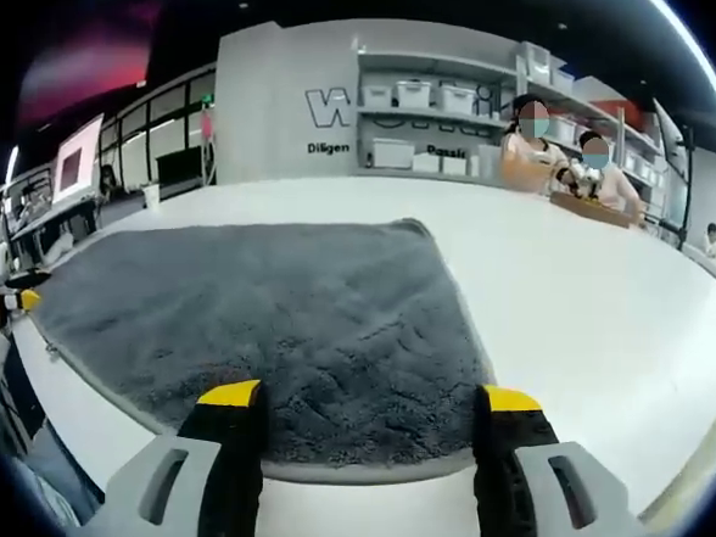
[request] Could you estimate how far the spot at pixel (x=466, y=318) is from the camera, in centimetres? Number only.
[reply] 17
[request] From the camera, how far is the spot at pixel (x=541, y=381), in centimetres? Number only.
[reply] 11
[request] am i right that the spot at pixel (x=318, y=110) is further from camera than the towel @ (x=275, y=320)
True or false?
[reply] true
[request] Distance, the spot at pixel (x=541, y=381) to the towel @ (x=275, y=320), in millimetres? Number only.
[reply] 176
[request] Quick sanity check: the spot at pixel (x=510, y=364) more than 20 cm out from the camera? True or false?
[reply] false
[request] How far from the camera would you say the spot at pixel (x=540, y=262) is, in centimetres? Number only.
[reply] 27
